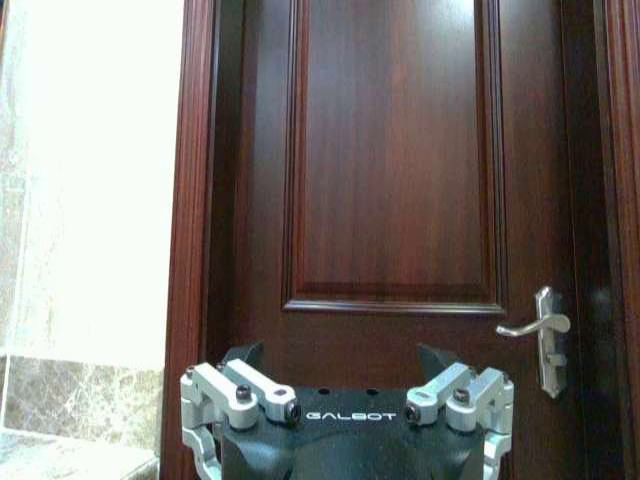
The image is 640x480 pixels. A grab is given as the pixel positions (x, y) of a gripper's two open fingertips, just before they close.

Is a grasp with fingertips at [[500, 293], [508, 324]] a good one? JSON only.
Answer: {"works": false, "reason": "finger_hits_object"}

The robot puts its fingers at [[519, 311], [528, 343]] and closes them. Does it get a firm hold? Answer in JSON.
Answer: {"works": true}

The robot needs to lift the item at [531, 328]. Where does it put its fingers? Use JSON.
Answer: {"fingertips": [[523, 313], [527, 338]]}

